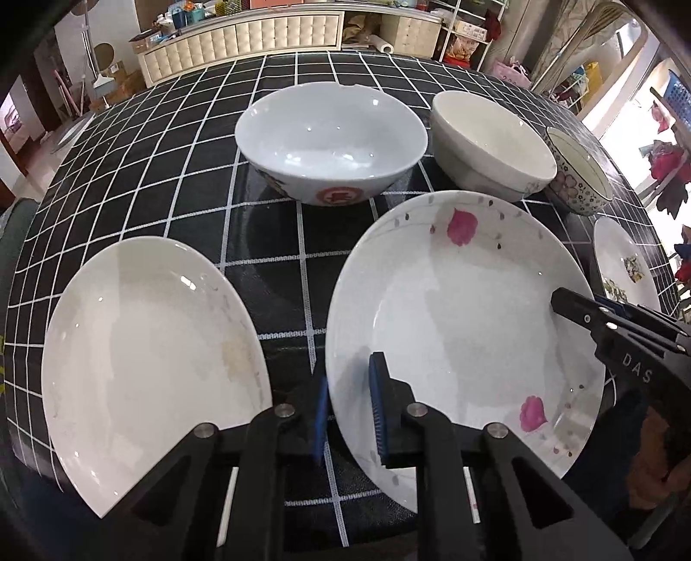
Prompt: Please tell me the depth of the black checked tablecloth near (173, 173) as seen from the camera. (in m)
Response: 0.17m.

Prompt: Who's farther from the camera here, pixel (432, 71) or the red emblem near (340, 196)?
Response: Pixel (432, 71).

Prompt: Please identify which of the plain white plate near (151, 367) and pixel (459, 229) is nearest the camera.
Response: The plain white plate near (151, 367).

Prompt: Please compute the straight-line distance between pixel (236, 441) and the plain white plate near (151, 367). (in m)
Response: 0.09m.

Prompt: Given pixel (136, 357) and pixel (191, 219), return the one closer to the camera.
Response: Pixel (136, 357).

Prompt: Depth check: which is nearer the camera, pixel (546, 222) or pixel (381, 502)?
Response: Pixel (381, 502).

